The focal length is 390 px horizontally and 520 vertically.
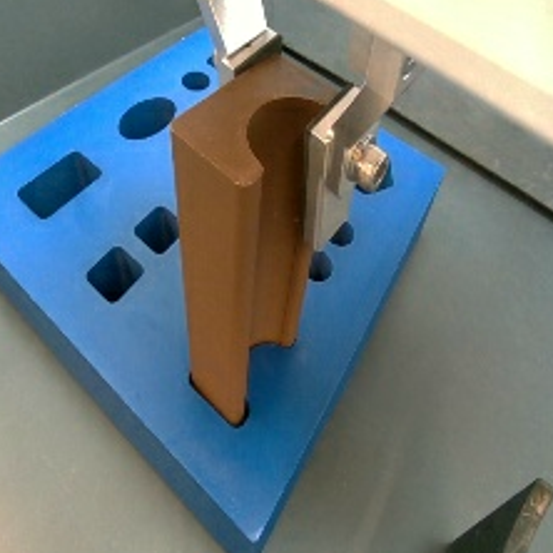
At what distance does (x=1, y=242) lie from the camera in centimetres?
20.9

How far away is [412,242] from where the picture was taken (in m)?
0.268

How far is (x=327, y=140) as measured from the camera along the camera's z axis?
0.377 feet

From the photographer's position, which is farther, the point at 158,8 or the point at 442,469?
the point at 158,8

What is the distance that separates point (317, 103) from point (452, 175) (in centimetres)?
28.8

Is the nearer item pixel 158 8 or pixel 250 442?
pixel 250 442

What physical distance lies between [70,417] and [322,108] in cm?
19.1

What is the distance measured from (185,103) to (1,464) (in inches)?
8.22

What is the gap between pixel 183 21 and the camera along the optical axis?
0.445m

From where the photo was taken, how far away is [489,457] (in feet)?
0.777

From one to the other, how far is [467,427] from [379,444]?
0.059 metres

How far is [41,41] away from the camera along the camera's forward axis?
33.5 centimetres

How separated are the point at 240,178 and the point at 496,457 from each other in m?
0.221

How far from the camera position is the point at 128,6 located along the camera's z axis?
387 mm

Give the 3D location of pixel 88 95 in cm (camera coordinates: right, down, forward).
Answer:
(-18.0, -13.0, 36.4)

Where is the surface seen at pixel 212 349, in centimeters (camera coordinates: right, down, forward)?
(-2.5, 2.2, 15.2)

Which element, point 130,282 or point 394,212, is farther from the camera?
point 394,212

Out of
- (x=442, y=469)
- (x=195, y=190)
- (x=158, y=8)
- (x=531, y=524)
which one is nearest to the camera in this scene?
(x=195, y=190)

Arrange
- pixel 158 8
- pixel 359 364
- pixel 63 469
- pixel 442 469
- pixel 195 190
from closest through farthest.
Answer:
pixel 195 190 < pixel 63 469 < pixel 442 469 < pixel 359 364 < pixel 158 8

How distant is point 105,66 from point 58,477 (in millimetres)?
310

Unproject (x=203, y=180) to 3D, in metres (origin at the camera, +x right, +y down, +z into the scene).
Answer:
(-0.021, -0.021, 0.111)

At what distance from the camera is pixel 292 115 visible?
12.7cm

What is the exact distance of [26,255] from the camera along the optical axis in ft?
0.680
